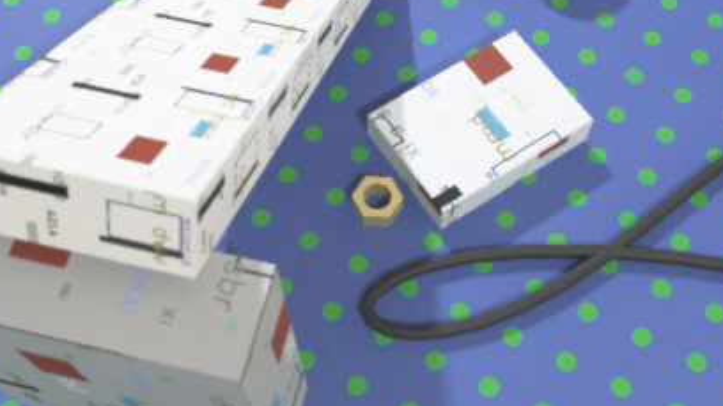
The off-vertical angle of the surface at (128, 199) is 33 degrees.
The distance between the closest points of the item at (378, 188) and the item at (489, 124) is 0.7 cm.
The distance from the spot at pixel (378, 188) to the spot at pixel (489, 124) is 5.6 cm.
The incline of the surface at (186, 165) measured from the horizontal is 33 degrees.
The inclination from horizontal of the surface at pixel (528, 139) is 0 degrees.
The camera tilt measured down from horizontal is 64 degrees.
